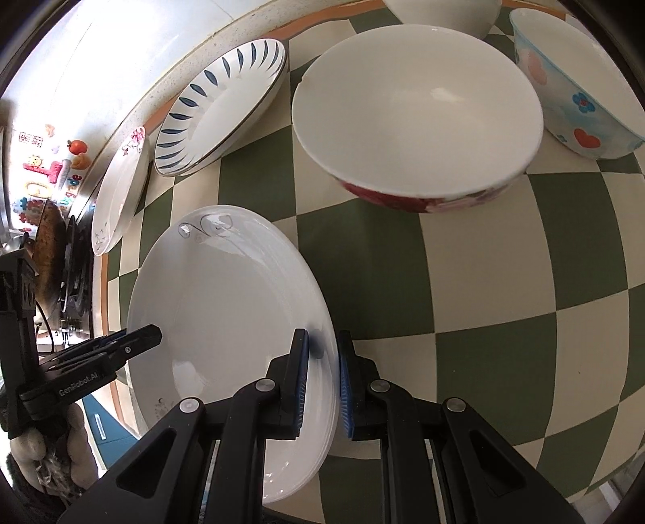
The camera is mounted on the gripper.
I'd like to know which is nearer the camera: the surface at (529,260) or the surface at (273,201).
the surface at (529,260)

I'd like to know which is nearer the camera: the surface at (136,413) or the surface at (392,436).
the surface at (392,436)

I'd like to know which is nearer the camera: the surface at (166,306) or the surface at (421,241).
the surface at (421,241)

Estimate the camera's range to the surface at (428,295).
11.9cm

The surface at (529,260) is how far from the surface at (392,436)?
11.3cm

